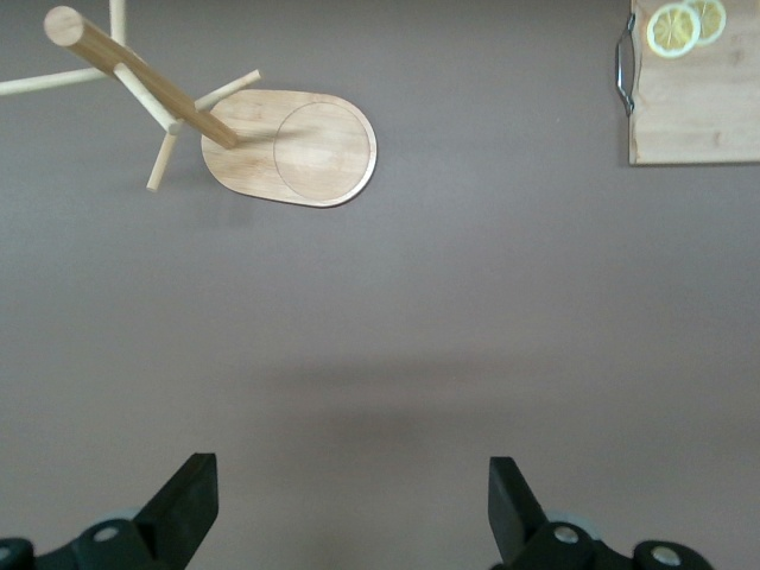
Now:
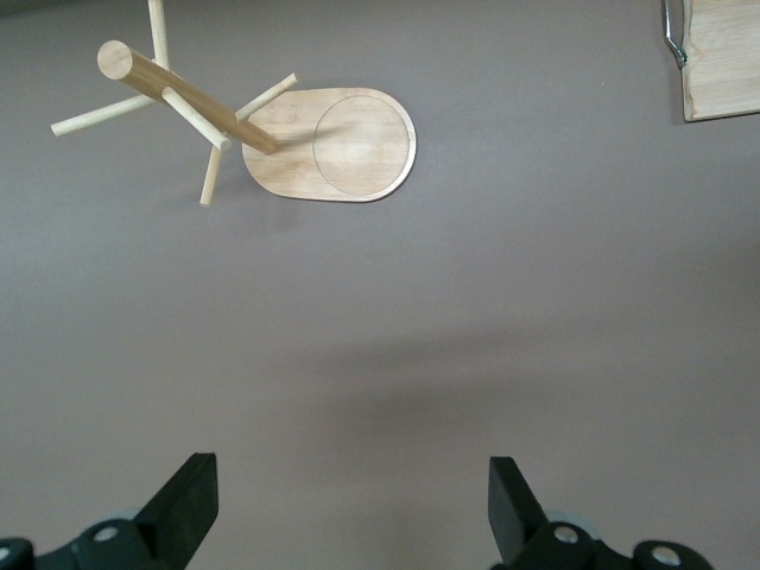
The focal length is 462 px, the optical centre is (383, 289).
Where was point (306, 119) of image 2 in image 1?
[270, 118]
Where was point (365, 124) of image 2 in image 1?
[328, 130]
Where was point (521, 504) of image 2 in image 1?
on the gripper
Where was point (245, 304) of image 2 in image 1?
[187, 298]
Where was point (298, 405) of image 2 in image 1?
[232, 407]
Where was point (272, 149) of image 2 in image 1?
[232, 143]
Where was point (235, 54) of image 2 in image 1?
[203, 43]
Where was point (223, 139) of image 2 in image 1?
[173, 123]
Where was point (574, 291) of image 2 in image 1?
[516, 315]
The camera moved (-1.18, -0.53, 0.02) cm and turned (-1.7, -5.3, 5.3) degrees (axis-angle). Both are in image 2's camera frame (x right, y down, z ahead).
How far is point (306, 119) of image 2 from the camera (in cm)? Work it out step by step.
In image 1: (270, 118)
Lens distortion: small
With the camera's turn undone = (270, 118) rotated by (1.7, 5.3, -5.3) degrees = (298, 115)
Parallax in x = 298 - 306 = -8 px, too small to triangulate
Estimated depth ≈ 57.4 cm
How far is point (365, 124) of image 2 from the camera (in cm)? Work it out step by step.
In image 1: (328, 130)
Lens distortion: small
With the camera's turn undone = (328, 130) rotated by (1.7, 5.3, -5.3) degrees = (356, 120)
Parallax in x = 356 - 365 = -9 px, too small to triangulate
Estimated depth ≈ 56.6 cm
